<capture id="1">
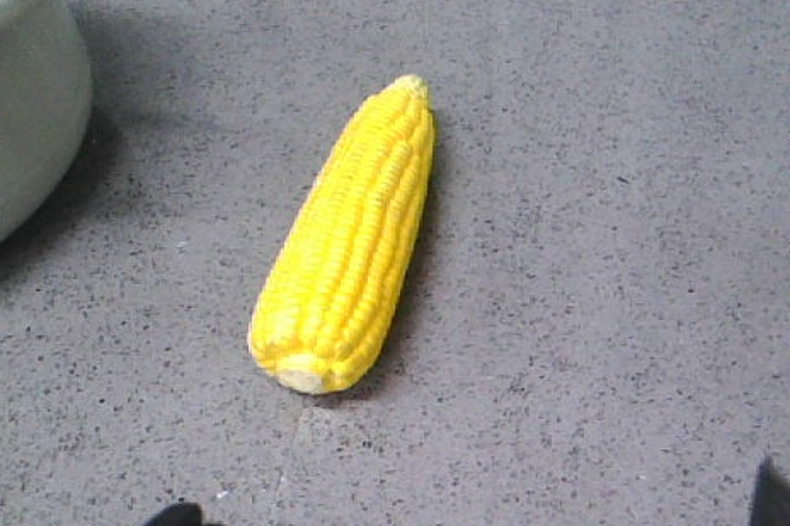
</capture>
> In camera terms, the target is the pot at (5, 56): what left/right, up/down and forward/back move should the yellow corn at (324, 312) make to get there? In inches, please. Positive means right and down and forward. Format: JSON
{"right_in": -5.1, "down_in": -4.0, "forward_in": 1.0}
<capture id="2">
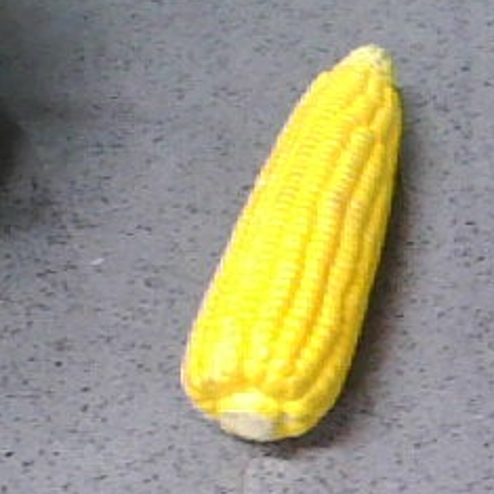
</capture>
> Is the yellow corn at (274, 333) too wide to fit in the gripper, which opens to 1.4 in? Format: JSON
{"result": true}
